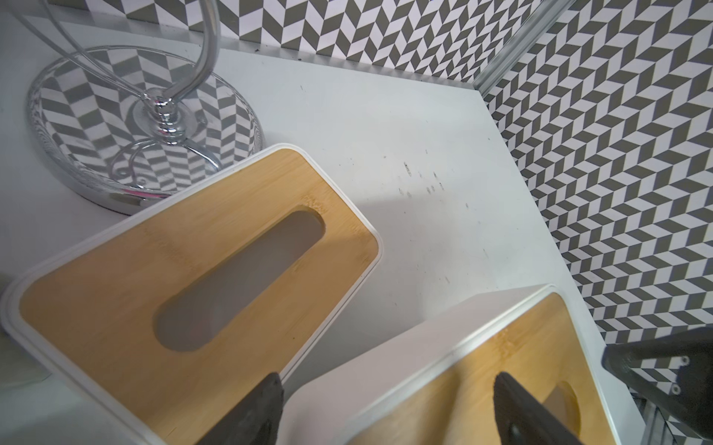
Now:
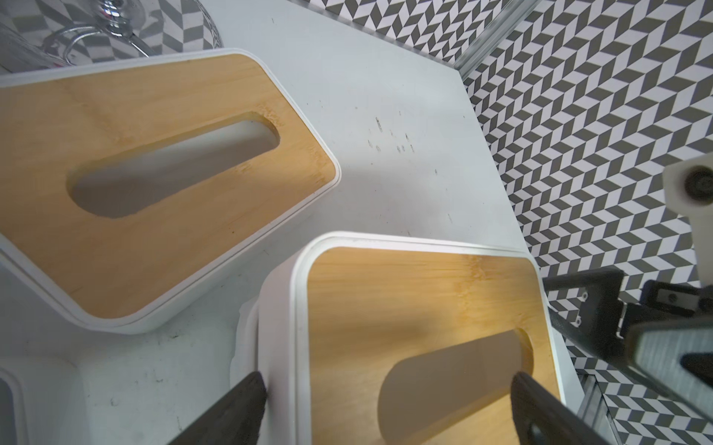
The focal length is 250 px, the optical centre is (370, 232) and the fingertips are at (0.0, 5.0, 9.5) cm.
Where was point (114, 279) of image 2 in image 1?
[200, 413]
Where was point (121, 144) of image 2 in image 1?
[193, 273]
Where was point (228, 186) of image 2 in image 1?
[284, 290]
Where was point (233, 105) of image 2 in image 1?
[282, 203]
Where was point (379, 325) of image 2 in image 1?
out of view
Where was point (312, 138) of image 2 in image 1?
[354, 217]
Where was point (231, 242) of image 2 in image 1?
[294, 350]
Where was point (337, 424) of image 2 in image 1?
out of view
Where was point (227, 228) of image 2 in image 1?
[288, 335]
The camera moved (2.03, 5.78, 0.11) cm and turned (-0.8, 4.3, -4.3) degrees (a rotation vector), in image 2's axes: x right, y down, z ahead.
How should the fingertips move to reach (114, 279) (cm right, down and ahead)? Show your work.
Match in image 1: (200, 413)
Lens distortion: small
Without the rotation = (200, 413) rotated by (0.8, -4.3, 4.3) degrees = (159, 404)
Disparity in y = 404 - 279 = 125 px
Pixels from centre = 404 - 232 = 172 px
Depth = (focal length * move down - pixels from centre * move ahead) / disparity = (250 * 5.78 - 172 * 0.11) / 125 = (1445 - 18.92) / 125 = 1426.08 / 125 = 11.4 cm
Right of the camera ~ -11.8 cm
Down from the camera ~ 2.0 cm
From the fingertips = (right, down, depth) - fingertips = (-11.8, 2.0, 11.4) - (0.0, 5.0, 9.5) = (-11.8, -3.0, 1.9) cm
Between the fingers? no
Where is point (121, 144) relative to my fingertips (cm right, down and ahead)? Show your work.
Match in image 1: (193, 273)
Lens distortion: small
Without the rotation = (193, 273) rotated by (0.8, -4.3, 4.3) degrees = (161, 257)
Disparity in y = 257 - 144 = 113 px
Pixels from centre = 257 - 232 = 25 px
Depth = (focal length * move down - pixels from centre * move ahead) / disparity = (250 * 5.78 - 25 * 0.11) / 113 = (1445 - 2.75) / 113 = 1442.25 / 113 = 12.8 cm
Right of the camera ~ -12.8 cm
Down from the camera ~ -4.3 cm
From the fingertips = (right, down, depth) - fingertips = (-12.8, -4.3, 12.8) - (0.0, 5.0, 9.5) = (-12.8, -9.3, 3.3) cm
Between the fingers? no
